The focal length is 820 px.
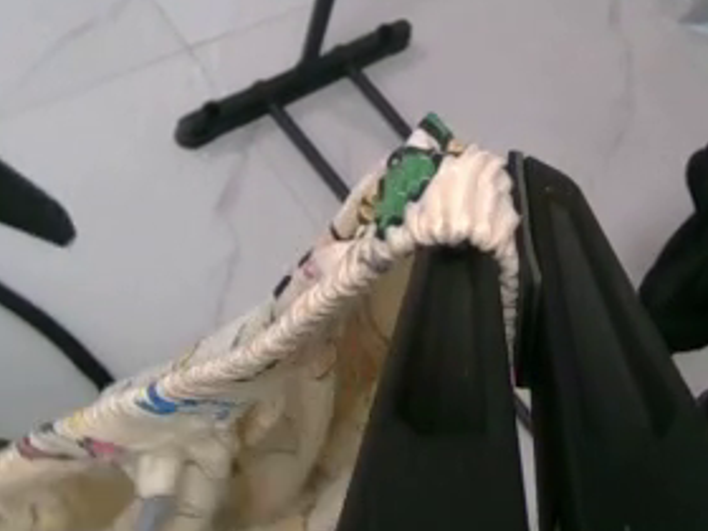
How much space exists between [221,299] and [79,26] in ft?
1.458

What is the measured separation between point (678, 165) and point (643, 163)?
0.219 feet

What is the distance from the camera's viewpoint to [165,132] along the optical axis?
111.5cm

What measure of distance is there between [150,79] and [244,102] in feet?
0.450

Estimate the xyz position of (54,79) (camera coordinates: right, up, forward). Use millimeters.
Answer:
(-391, 247, 1109)

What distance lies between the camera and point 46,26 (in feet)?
3.732

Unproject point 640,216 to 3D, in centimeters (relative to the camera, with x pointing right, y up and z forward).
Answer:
(44.2, 7.6, 122.7)

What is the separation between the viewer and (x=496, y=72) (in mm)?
1285

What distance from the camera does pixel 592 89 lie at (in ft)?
4.304

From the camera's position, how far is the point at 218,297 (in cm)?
103.6

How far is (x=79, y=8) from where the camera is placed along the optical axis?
116.3cm

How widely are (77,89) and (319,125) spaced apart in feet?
1.065

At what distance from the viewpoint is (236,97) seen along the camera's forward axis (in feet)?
3.661

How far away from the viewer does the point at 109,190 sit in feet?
3.488

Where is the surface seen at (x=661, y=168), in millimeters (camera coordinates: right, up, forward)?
(494, 156, 1274)

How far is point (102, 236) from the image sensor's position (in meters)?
1.038

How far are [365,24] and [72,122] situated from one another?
18.25 inches

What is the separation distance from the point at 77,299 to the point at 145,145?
0.744ft
